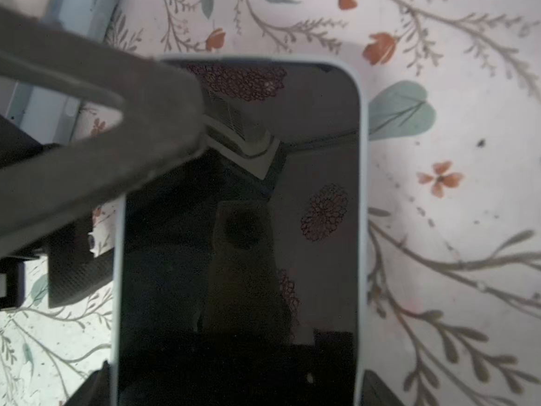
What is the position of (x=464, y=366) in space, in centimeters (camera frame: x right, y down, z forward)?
(5.4, 4.4, 9.5)

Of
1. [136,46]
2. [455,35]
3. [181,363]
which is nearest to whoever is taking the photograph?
[181,363]

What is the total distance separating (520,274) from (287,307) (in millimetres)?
64

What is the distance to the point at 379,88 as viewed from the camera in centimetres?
11.8

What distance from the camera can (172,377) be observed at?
89 mm

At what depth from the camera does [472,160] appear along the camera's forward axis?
0.340 ft

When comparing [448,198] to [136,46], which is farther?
[136,46]

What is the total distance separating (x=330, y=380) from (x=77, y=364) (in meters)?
0.139

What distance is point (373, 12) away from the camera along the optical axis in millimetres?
125

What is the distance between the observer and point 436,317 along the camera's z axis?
0.099 meters

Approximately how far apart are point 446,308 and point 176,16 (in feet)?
0.579

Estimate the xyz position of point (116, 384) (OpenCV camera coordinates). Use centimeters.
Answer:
(-4.6, 5.0, 8.6)

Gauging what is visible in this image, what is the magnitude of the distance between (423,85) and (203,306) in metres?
0.100

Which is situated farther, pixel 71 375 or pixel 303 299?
pixel 71 375

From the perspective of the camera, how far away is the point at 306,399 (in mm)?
92

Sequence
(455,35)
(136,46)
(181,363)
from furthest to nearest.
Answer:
(136,46), (455,35), (181,363)

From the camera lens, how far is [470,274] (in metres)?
0.098

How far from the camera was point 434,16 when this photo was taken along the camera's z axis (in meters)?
0.116

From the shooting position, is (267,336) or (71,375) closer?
(267,336)

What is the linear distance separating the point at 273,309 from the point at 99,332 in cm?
11.1

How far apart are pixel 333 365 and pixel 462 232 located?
0.177ft

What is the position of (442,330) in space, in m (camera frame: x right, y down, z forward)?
(0.050, 0.036, 0.098)

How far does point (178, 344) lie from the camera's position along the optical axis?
0.091 metres
